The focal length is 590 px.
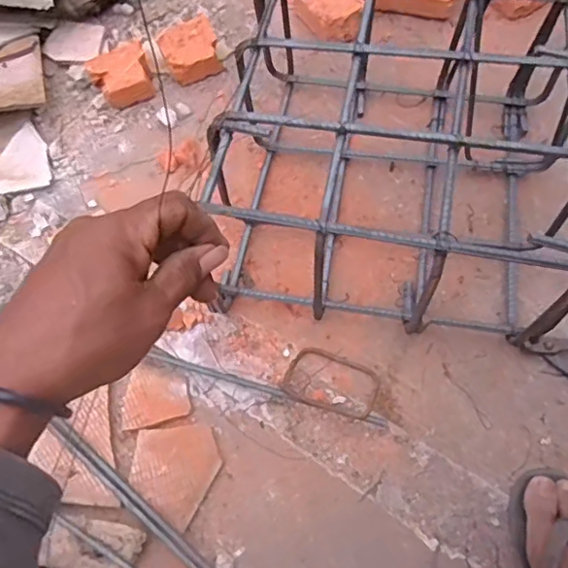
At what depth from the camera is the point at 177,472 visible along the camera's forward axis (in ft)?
2.157

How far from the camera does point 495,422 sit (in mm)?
657

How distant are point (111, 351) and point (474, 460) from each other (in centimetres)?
49.5

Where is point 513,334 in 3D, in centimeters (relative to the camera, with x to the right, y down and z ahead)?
(26.2, 5.8, 65.9)

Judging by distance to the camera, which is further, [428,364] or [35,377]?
[428,364]

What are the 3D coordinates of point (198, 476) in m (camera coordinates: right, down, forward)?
(-0.093, 0.210, 0.658)

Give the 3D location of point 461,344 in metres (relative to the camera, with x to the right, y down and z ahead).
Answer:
(0.212, 0.072, 0.693)

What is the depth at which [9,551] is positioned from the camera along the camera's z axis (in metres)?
0.240

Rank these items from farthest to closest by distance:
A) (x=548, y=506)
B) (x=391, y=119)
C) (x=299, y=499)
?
(x=391, y=119) → (x=299, y=499) → (x=548, y=506)

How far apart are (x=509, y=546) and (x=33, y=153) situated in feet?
2.547

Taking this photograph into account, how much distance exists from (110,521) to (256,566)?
158mm

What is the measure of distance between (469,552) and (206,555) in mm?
270

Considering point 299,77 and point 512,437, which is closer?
point 512,437

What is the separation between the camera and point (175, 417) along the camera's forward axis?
2.227 ft

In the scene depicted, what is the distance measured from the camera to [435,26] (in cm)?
91.0

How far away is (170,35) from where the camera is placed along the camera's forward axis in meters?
0.872

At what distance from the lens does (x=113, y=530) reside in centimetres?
62.1

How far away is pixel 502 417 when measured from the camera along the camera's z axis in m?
0.658

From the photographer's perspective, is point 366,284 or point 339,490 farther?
point 366,284

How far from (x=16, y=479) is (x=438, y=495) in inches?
19.57

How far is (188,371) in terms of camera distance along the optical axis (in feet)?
2.284

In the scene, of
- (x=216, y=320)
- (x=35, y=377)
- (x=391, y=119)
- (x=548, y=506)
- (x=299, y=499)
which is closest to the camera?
(x=35, y=377)

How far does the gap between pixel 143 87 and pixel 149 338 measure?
657mm
